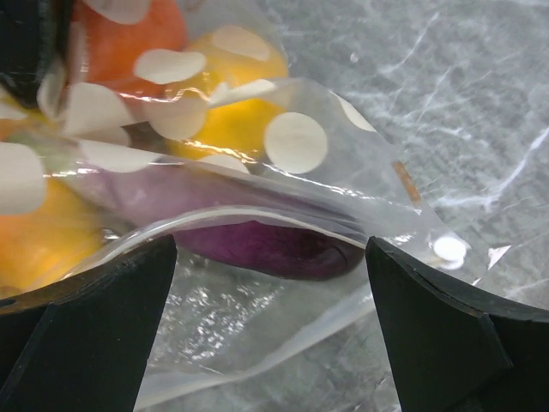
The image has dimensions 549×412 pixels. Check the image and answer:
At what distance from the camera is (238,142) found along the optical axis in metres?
0.153

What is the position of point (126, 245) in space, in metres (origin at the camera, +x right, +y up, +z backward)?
(-0.065, -0.017, -0.141)

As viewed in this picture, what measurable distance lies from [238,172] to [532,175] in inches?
9.47

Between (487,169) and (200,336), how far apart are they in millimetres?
235

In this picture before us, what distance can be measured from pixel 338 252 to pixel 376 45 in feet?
0.567

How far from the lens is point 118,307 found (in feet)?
0.331

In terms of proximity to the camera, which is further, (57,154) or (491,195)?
(491,195)

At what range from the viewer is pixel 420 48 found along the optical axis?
0.877ft

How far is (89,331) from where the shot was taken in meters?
0.086

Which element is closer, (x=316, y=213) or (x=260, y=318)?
(x=316, y=213)

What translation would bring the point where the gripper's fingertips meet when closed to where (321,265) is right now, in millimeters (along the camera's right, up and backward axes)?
(27, -15, -36)

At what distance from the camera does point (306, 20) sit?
254 millimetres

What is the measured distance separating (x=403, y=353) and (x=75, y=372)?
0.300ft

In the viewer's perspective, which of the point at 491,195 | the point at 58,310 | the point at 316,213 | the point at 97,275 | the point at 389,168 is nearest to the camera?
the point at 58,310

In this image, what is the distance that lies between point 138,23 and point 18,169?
0.077m

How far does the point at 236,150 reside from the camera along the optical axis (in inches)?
6.00

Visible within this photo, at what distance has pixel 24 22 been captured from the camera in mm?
124

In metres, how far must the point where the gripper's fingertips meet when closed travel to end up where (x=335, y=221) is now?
0.042

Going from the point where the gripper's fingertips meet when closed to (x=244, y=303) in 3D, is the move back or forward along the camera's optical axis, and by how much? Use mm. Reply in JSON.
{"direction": "forward", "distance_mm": 51}

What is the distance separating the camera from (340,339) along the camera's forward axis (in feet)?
0.676

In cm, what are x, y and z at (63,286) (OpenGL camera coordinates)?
(-5.9, -2.2, -9.0)

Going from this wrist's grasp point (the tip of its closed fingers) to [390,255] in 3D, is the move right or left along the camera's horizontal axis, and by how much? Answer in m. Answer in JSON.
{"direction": "right", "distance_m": 0.044}

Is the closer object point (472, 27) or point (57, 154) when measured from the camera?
point (57, 154)

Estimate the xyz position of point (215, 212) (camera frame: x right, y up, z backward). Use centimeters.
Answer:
(-2.8, -0.4, -14.4)

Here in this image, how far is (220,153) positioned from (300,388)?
143mm

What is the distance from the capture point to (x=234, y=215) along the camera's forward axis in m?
0.147

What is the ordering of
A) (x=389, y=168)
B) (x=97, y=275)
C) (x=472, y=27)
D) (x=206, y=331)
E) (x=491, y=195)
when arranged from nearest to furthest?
(x=97, y=275)
(x=206, y=331)
(x=389, y=168)
(x=491, y=195)
(x=472, y=27)
